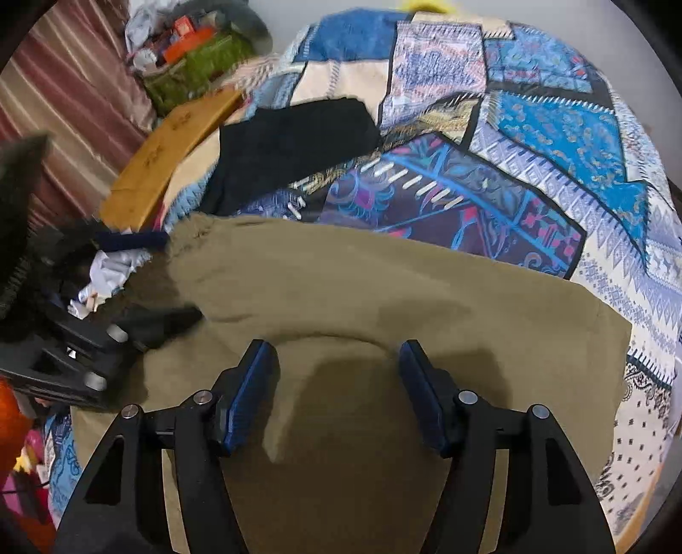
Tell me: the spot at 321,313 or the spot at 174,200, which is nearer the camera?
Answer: The spot at 321,313
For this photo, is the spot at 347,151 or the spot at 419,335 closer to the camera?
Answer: The spot at 419,335
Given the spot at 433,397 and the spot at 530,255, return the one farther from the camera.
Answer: The spot at 530,255
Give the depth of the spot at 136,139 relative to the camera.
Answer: 103.4 cm
